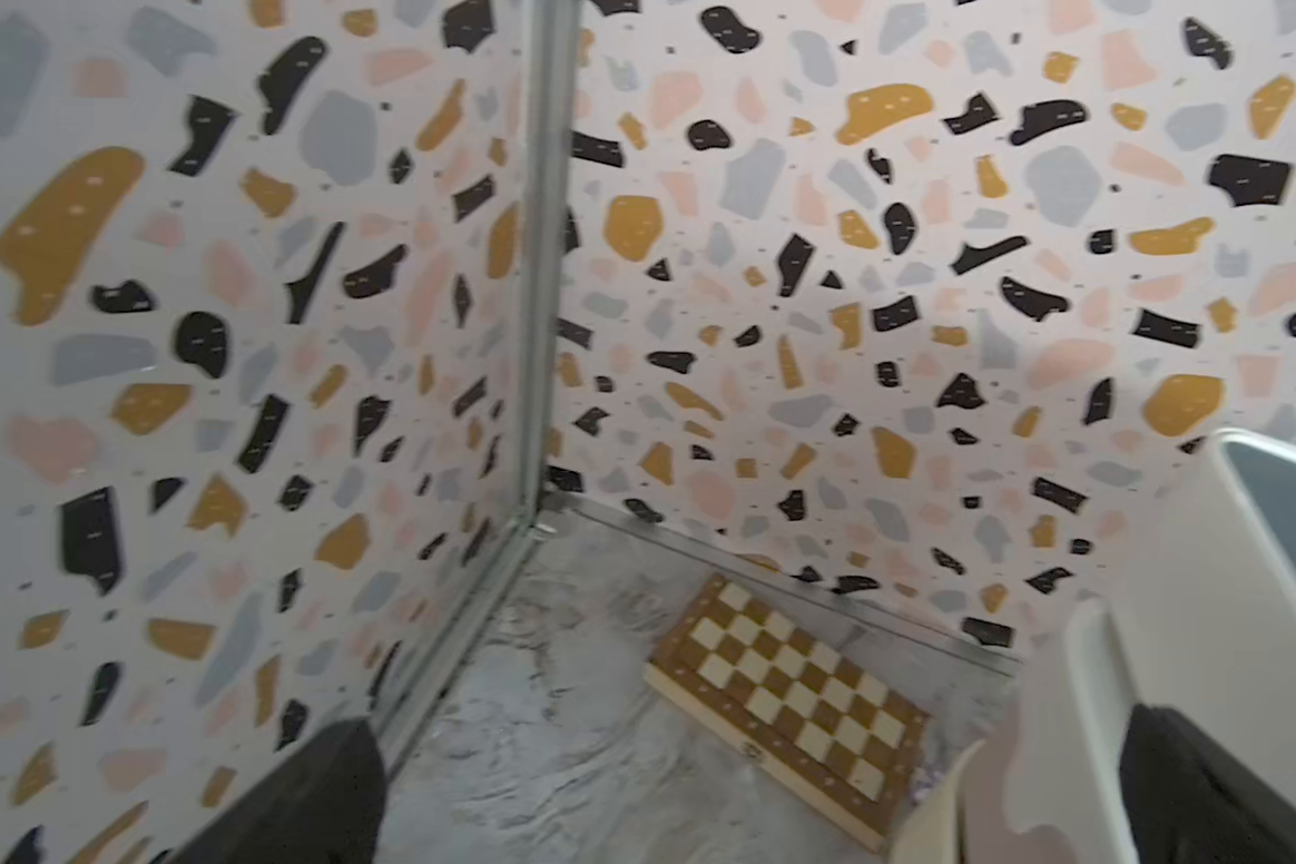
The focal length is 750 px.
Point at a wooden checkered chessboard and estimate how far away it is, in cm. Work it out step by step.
Location: (812, 716)
Endpoints: (757, 761), (837, 654)
Span in the image = √((837 − 757)² + (761 − 654)²) = 134 px
Real span ≈ 11.8 cm
Depth = focal length × real span ÷ span in the image = 750 × 11.8 ÷ 134 = 66.0 cm
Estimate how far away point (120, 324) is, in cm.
34.2
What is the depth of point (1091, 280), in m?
0.605
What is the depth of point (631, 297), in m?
0.710
